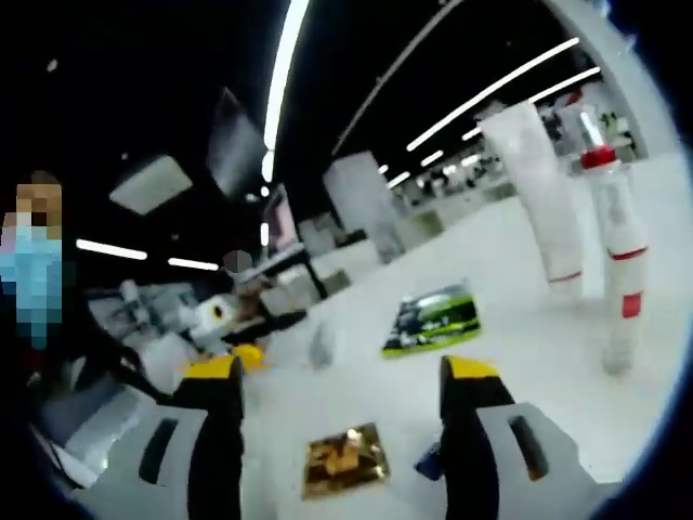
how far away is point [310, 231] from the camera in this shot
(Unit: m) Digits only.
5.246
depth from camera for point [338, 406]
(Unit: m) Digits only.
0.197
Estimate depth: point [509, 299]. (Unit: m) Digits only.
0.217
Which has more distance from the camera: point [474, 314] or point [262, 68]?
point [262, 68]
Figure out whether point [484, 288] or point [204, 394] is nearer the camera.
point [204, 394]
